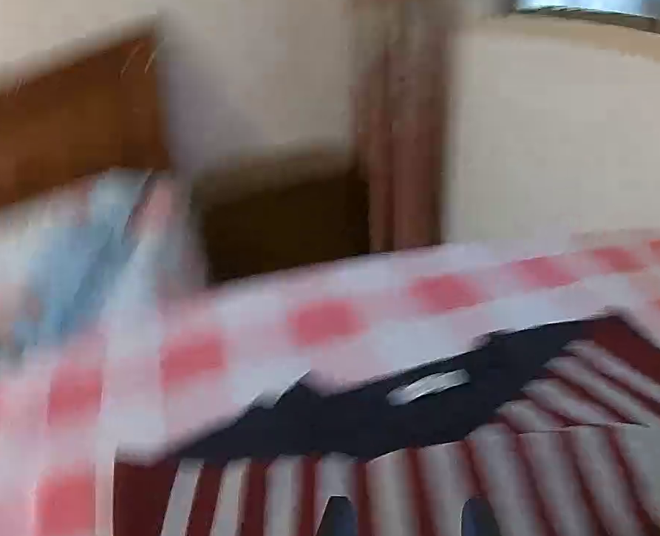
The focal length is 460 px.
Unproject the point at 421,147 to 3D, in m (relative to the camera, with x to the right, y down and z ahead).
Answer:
(0.253, -0.364, 1.300)

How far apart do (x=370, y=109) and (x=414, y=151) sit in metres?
0.22

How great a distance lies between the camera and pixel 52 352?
0.35 meters

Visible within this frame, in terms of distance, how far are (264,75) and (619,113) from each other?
3.894 ft

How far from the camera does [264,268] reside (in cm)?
146.5

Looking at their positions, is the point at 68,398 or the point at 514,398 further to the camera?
the point at 68,398

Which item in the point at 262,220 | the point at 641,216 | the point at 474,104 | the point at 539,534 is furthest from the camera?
the point at 262,220

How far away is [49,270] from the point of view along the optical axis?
0.77 meters

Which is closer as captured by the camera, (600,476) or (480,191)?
(600,476)

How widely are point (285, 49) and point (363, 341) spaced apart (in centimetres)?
143.4

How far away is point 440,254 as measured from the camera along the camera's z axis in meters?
0.41

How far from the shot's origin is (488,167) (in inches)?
43.71

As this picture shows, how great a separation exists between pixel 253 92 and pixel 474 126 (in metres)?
0.79

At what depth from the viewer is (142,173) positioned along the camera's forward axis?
1440mm

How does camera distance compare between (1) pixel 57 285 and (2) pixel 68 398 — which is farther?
(1) pixel 57 285

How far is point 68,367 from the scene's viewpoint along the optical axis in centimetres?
32.8

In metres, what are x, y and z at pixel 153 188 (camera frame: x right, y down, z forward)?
(-0.581, -0.286, 1.416)

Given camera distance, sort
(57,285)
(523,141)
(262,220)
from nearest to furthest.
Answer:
(57,285) → (523,141) → (262,220)

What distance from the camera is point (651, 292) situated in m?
0.34

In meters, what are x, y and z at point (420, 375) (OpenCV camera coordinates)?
(0.056, 0.066, 0.273)

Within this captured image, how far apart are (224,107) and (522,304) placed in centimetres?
143.3

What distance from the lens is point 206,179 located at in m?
1.49

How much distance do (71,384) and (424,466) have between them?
273 mm
